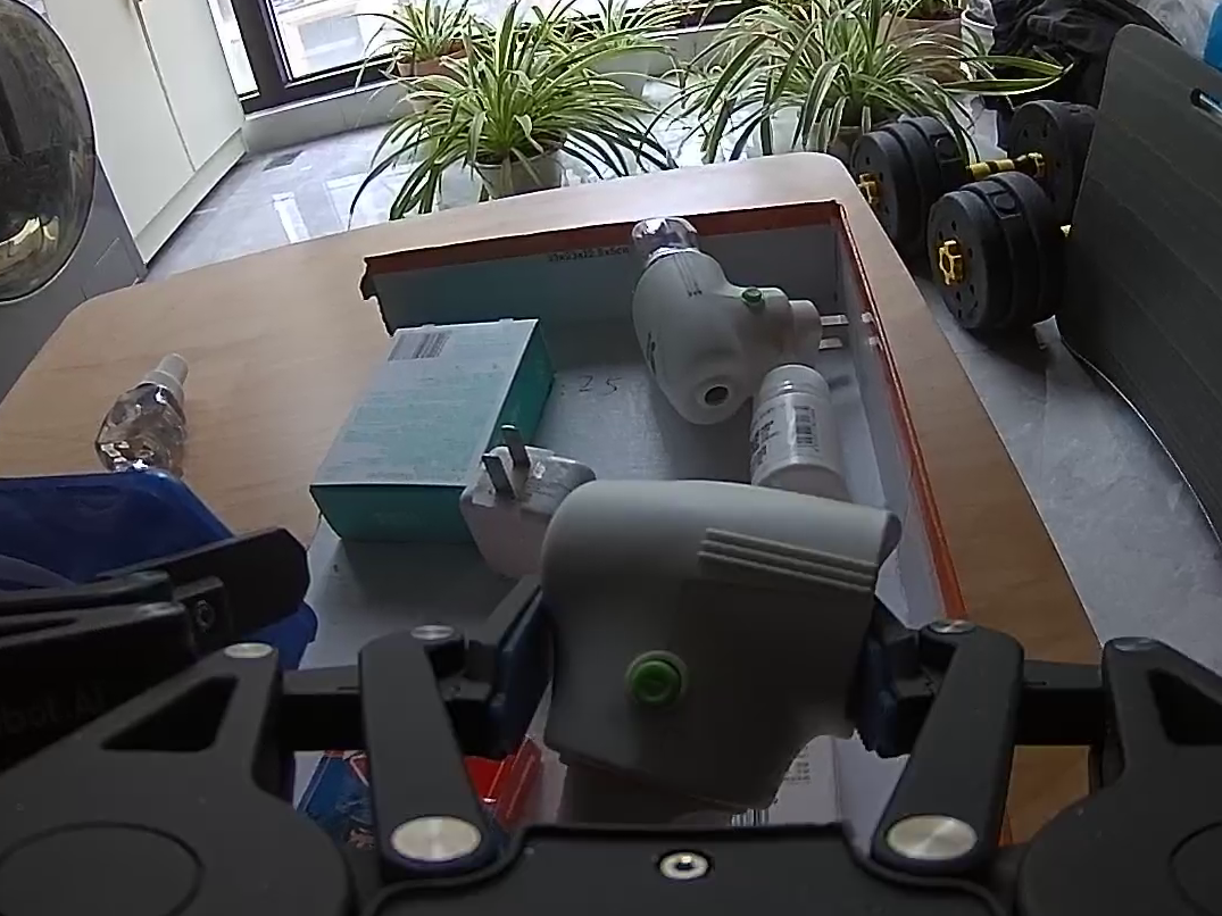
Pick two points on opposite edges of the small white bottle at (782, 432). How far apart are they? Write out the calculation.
True span ≈ 2.9 cm
Edge pixels: (750, 432), (838, 432)
Span in pixels = 838 - 750 = 88 px
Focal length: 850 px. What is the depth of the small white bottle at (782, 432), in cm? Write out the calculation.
Depth = focal length · true span / span in pixels = 850 · 2.9 / 88 = 28.0 cm
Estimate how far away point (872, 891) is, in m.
0.051
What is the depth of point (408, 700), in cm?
8.1
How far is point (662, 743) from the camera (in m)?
0.109
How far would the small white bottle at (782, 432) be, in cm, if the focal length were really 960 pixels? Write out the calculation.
Depth = focal length · true span / span in pixels = 960 · 2.9 / 88 = 31.6 cm
